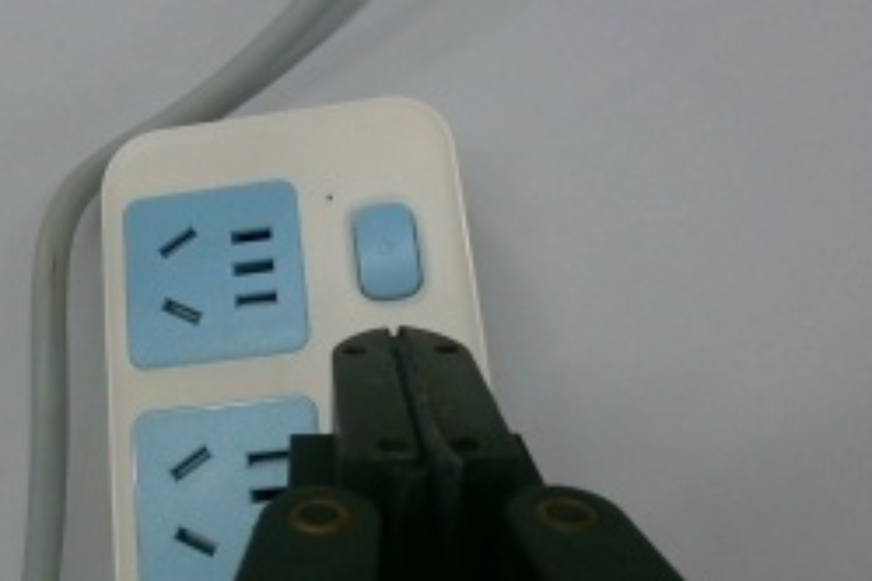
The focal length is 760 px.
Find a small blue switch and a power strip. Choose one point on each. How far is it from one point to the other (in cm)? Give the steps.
Small blue switch: pixel (386, 243), depth: about 14.3 cm
Power strip: pixel (285, 218), depth: about 14.6 cm
Gap across the image: about 2.0 cm
Depth gap = 14.6 - 14.3 = 0.3 cm
Total distance = sqrt(gap across the image^2 + depth gap^2) = sqrt(2.0^2 + 0.3^2) = 2.0 cm
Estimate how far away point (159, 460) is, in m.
0.14
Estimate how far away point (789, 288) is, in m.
0.16
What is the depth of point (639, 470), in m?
0.16
